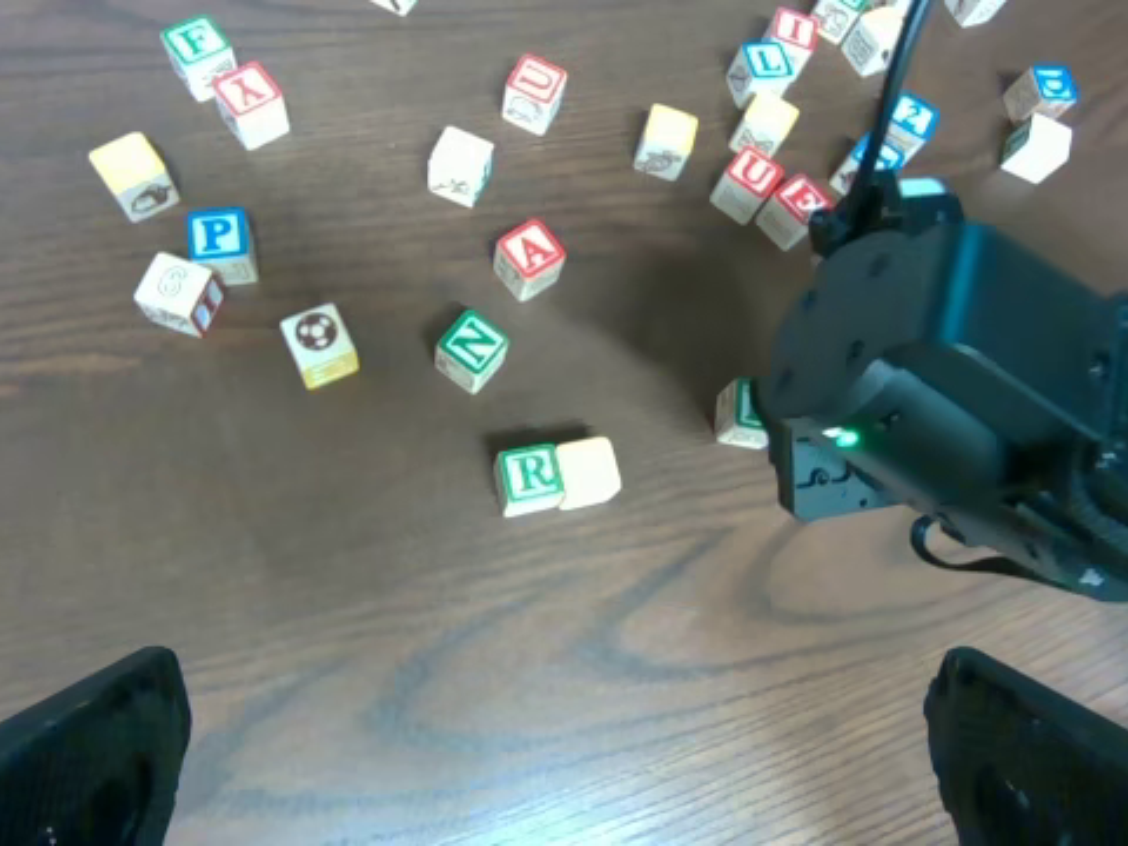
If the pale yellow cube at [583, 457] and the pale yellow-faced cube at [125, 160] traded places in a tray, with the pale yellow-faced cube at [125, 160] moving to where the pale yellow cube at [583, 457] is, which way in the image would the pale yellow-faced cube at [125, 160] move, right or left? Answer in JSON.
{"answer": "right"}
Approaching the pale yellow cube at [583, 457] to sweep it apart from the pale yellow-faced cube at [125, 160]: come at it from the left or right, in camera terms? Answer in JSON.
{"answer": "left"}
